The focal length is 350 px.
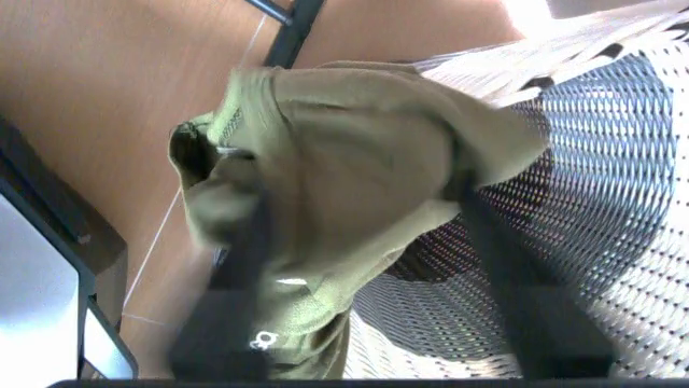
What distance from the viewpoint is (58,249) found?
1.016 feet

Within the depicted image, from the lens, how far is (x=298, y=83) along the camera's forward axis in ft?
0.52

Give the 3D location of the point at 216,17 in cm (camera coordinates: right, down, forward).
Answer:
(-17.3, -24.5, 48.2)

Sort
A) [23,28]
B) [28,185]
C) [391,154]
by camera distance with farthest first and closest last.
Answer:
1. [23,28]
2. [28,185]
3. [391,154]

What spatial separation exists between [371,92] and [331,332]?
116 mm

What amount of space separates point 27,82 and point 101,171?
0.454ft

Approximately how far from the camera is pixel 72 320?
0.34 metres

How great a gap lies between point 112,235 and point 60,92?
0.674ft

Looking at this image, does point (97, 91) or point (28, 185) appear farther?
point (97, 91)

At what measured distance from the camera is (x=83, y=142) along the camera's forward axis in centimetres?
49.0

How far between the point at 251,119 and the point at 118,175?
45.7 cm

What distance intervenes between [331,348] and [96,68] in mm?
496

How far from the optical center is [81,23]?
0.44 m

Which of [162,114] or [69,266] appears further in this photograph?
[162,114]

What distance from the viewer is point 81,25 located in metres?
0.44

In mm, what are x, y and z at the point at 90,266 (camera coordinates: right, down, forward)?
(-241, 69, 335)

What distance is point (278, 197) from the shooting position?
0.524 feet

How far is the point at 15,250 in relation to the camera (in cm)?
29.5

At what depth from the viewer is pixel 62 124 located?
475mm

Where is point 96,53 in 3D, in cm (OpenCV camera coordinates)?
(-32.2, -18.6, 45.6)

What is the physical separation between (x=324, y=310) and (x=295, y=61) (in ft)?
1.47

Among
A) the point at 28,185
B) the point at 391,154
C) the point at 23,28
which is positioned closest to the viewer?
the point at 391,154

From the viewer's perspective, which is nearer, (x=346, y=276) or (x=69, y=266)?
(x=346, y=276)
